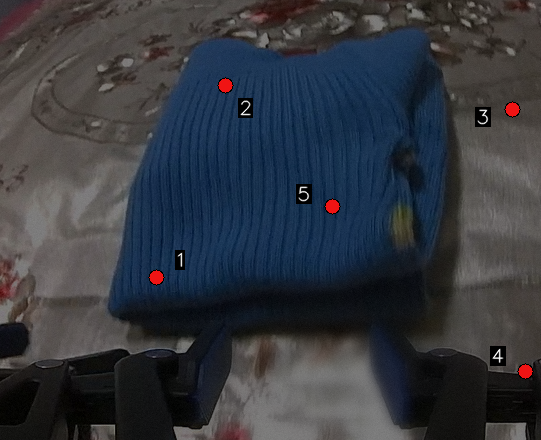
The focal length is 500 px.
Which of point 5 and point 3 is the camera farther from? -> Point 3.
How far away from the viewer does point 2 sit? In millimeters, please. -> 303mm.
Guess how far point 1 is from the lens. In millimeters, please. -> 239mm.
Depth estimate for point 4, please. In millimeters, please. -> 185mm.
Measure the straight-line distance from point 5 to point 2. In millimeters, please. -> 127mm.
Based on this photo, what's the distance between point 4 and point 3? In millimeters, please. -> 191mm.
